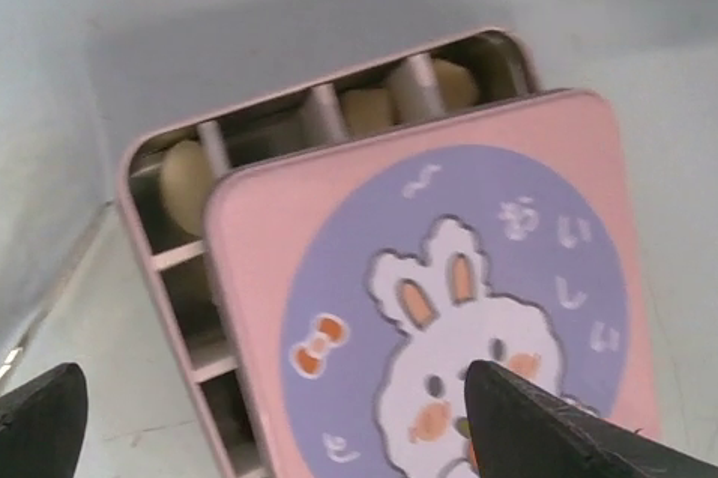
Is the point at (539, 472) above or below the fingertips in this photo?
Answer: below
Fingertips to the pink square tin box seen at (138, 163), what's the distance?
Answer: about 14.2 cm
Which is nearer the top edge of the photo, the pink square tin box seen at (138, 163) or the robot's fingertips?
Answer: the pink square tin box seen at (138, 163)
